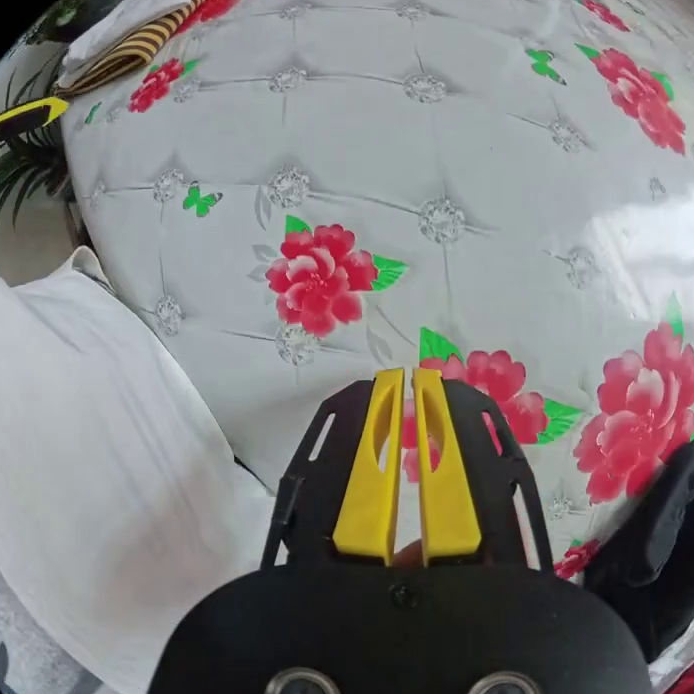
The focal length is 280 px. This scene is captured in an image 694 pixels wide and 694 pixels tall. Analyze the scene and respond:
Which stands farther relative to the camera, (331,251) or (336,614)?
(331,251)

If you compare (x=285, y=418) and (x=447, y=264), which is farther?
(x=285, y=418)

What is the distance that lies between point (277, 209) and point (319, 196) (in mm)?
24

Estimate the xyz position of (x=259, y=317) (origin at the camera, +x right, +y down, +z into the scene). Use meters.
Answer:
(-0.048, -0.017, 0.152)

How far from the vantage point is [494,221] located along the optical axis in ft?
0.401

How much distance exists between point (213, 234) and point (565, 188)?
19.8 cm

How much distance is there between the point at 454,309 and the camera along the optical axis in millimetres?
137

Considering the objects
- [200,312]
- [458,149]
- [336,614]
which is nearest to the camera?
[336,614]

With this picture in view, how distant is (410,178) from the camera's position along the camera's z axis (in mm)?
127

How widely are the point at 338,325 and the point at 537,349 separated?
0.353 ft

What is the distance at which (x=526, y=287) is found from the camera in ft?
0.405

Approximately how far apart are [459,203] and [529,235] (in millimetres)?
40

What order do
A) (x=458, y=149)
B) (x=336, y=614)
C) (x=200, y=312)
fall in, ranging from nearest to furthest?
(x=336, y=614), (x=458, y=149), (x=200, y=312)

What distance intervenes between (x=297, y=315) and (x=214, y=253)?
0.203 feet

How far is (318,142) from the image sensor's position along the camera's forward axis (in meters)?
0.133

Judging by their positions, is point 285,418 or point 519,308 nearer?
point 519,308

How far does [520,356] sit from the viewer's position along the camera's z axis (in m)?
0.132

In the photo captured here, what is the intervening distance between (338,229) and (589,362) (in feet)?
0.533

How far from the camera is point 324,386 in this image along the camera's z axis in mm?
153

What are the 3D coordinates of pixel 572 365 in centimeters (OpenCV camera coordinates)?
(12.7, 0.7, 12.6)

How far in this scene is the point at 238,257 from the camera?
5.85 inches

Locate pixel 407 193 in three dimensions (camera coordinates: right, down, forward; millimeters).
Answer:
(28, -78, 129)

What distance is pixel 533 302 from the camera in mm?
124
